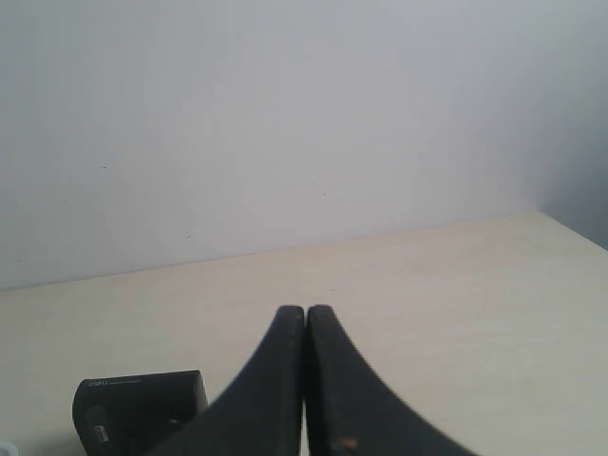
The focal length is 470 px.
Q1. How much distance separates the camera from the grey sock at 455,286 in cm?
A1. I don't see a grey sock.

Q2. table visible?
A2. yes

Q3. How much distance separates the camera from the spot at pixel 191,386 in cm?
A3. Its depth is about 36.2 centimeters.

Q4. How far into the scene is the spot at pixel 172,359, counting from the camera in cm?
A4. Roughly 51.5 centimeters.

